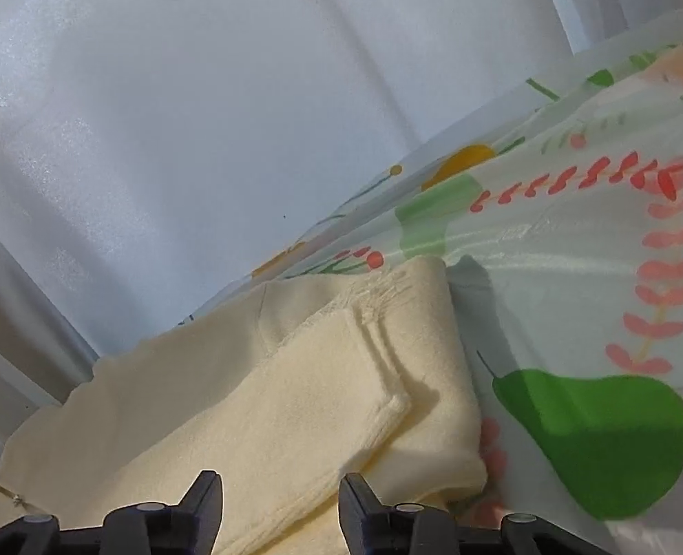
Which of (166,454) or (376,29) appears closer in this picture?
(166,454)

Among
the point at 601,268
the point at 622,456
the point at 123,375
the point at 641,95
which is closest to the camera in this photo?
the point at 622,456

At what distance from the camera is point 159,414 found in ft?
0.966

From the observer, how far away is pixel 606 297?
0.659 ft

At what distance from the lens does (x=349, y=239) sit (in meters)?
0.337

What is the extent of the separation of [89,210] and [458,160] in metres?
0.286

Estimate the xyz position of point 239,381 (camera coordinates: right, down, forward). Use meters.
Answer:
(-0.056, 0.057, 0.276)

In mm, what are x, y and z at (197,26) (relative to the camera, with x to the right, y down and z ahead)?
(-97, -187, 334)

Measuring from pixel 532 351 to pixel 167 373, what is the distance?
23.0 cm

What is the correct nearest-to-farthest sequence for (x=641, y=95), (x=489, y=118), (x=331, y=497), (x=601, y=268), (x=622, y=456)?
1. (x=622, y=456)
2. (x=331, y=497)
3. (x=601, y=268)
4. (x=641, y=95)
5. (x=489, y=118)

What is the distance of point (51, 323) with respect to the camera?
1.301 ft

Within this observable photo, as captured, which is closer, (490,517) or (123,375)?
(490,517)

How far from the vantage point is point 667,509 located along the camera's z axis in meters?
0.125

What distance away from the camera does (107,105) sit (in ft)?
1.114

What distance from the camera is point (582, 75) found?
1.160ft

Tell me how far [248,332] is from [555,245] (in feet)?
0.590

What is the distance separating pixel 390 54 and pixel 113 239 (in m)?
0.266

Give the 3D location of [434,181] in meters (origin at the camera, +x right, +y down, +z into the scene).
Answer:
(0.071, -0.073, 0.381)

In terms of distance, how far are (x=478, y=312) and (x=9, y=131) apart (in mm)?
343

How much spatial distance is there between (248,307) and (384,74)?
0.218 meters

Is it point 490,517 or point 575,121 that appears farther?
point 575,121

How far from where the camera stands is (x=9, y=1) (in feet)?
0.900

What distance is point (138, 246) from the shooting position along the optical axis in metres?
0.398
